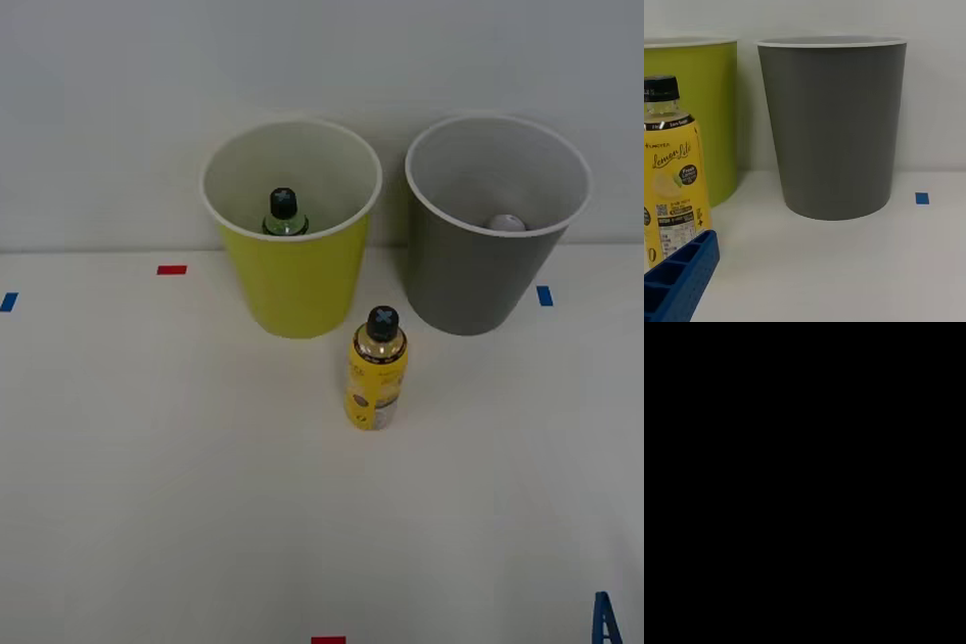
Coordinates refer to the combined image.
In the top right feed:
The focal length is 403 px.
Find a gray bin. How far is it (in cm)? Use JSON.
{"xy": [833, 132], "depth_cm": 48.9}
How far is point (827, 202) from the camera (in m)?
0.52
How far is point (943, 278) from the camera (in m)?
0.41
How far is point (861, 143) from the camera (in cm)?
50.3
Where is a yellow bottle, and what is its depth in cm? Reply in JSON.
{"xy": [668, 187], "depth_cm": 36.9}
